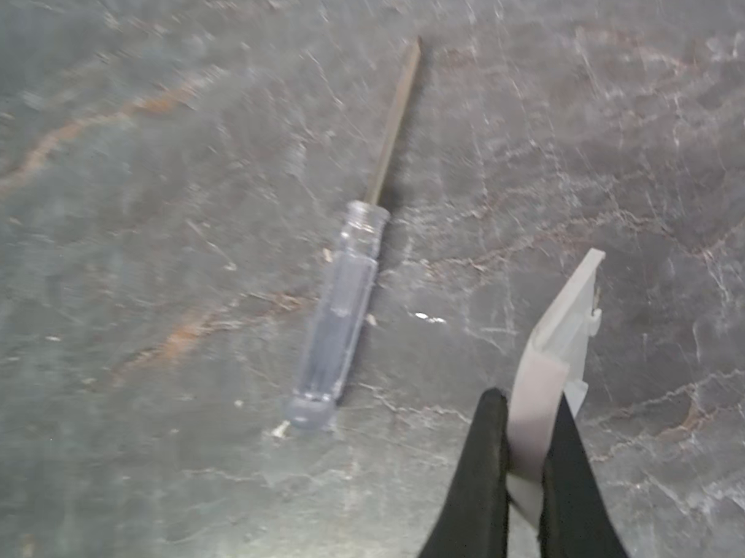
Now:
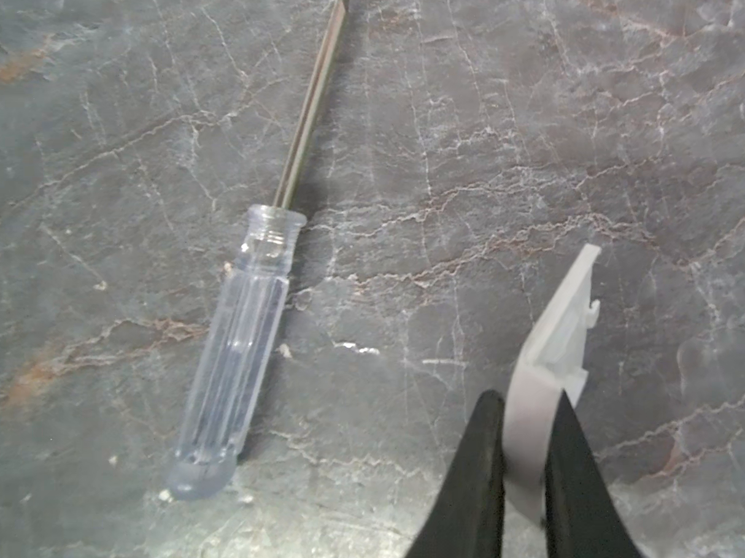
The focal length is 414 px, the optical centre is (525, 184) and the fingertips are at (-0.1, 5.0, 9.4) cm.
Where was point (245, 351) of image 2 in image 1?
[344, 317]
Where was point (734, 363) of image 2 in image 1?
[743, 336]
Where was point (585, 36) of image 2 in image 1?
[611, 66]
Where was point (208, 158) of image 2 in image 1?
[312, 168]
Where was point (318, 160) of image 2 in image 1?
[397, 168]
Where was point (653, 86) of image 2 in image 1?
[669, 106]
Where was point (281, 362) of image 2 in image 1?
[368, 328]
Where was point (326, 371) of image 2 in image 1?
[404, 336]
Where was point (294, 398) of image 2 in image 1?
[379, 358]
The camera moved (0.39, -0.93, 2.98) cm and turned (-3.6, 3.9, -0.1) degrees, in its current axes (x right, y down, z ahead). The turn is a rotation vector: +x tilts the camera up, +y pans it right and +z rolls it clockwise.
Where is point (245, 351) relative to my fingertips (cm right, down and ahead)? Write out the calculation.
In image 1: (344, 317)
Lens distortion: small
Without the rotation = (344, 317) rotated by (3.6, -3.9, 0.1) degrees = (313, 292)
Shift in x = 313 - 245 = 68 px
Pixels from centre = 313 - 525 = -212 px
Depth = (focal length × move right - pixels from centre × move ahead) / shift = (414 × 0.39 - (-212) × 2.98) / 68 = (161.46 - (-631.76)) / 68 = 793.22 / 68 = 11.7 cm
Right of the camera ≈ -7.9 cm
Down from the camera ≈ 4.4 cm
From the fingertips = (right, down, depth) - fingertips = (-7.9, 4.4, 11.7) - (-0.1, 5.0, 9.4) = (-7.8, -0.6, 2.3) cm
Between the fingers? no
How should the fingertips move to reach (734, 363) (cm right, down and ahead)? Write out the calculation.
In image 1: (743, 336)
Lens distortion: small
Without the rotation = (743, 336) rotated by (3.6, -3.9, 0.1) degrees = (704, 303)
Shift in y = 303 - 363 = -60 px
Pixels from centre = 303 - 184 = 119 px
Depth = (focal length × move down - pixels from centre × move ahead) / shift = (414 × (-0.93) - 119 × 2.98) / (-60) = (-385.02 - 354.62) / (-60) = -739.64 / (-60) = 12.3 cm
Right of the camera ≈ 6.2 cm
Down from the camera ≈ 5.0 cm
From the fingertips = (right, down, depth) - fingertips = (6.2, 5.0, 12.3) - (-0.1, 5.0, 9.4) = (6.3, 0.0, 2.9) cm
Between the fingers? no
